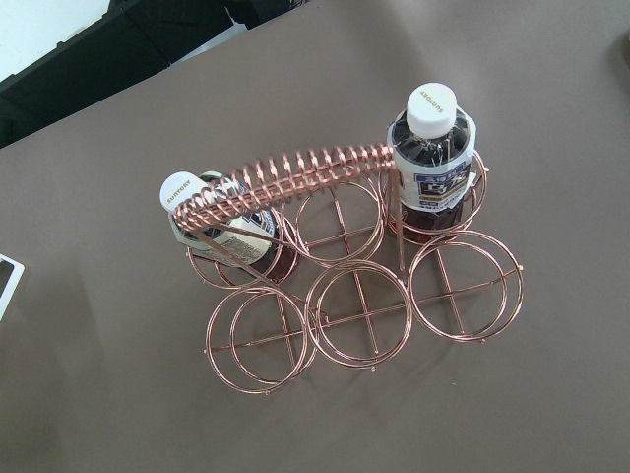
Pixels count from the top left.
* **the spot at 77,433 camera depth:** 0.51 m
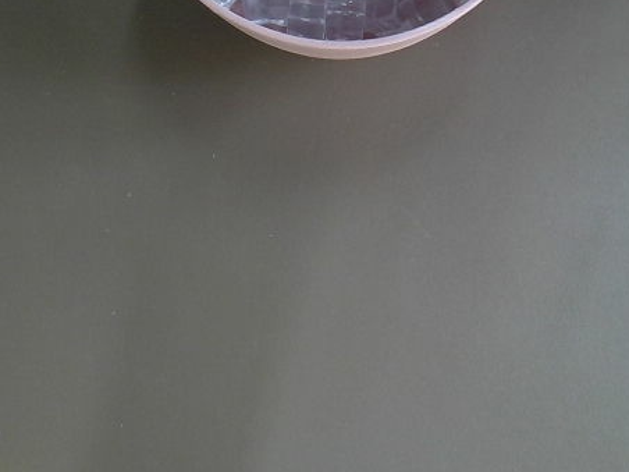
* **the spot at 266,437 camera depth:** 0.37 m
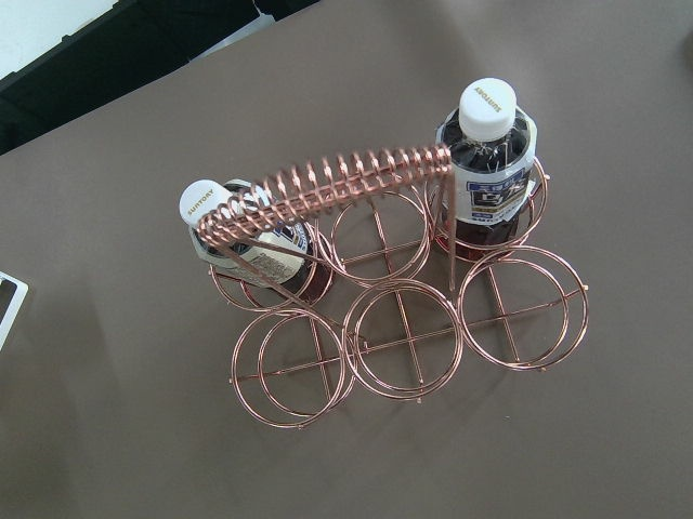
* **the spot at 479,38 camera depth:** 0.51 m
